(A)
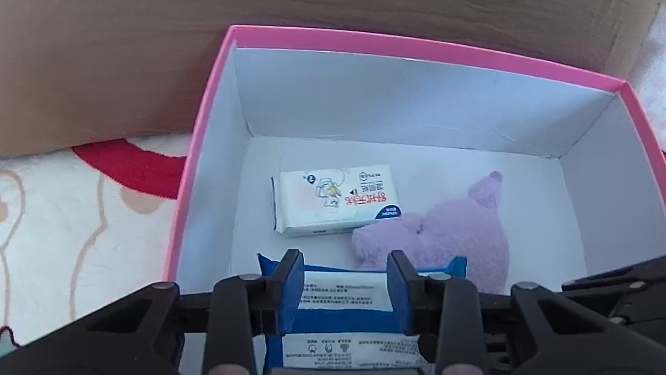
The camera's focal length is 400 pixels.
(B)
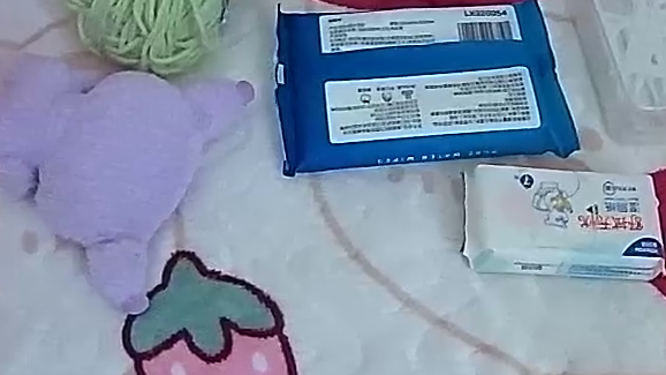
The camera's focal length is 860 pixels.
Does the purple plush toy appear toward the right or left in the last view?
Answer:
Left
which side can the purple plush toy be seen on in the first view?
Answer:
Right
